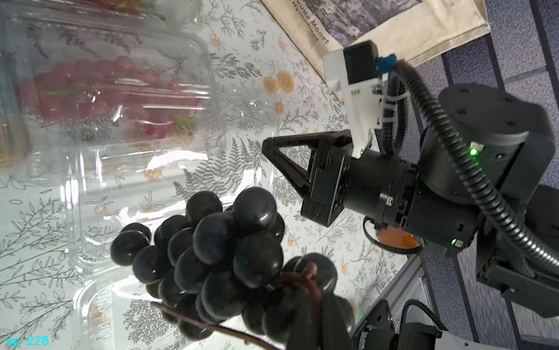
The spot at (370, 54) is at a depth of 20.4 cm.
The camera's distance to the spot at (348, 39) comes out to 48.0 cm.
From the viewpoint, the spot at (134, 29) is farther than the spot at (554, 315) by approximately 16.4 cm.
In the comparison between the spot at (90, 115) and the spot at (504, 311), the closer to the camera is the spot at (90, 115).
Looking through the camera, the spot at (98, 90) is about 30.3 cm away.
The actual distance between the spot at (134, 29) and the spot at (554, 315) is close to 45.8 cm.
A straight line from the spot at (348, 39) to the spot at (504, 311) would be 67.3 cm long.
